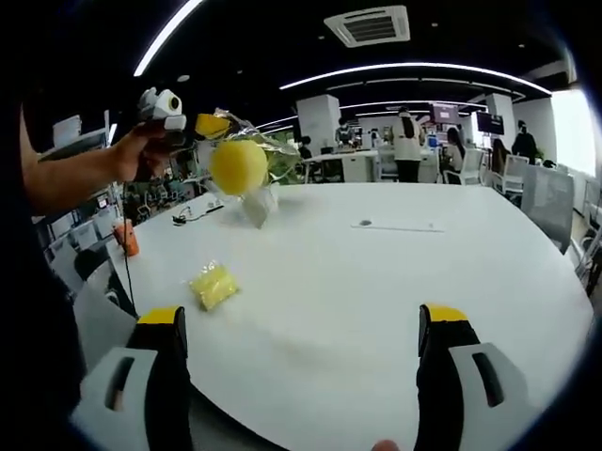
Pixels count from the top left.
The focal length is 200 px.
Q: Give me the range from the camera to the spot at 404,365. Give it in cm.
A: I'd say 18.3 centimetres.
Q: how far apart the spot at 414,80 and the spot at 301,380
Give it in cm.
A: 574.1 centimetres
Q: Which is further off, the spot at 301,380 or the spot at 383,314?
A: The spot at 383,314 is the farther one.
Q: hey which is further back, the spot at 342,346 or the spot at 359,69
A: Farther: the spot at 359,69
Q: Could you figure out which of the spot at 433,159 and the spot at 414,80 is farther away?
A: That's the spot at 414,80.
Q: How far does the spot at 404,365 sit from the spot at 342,346 (cm)?
A: The distance is about 9.7 centimetres.
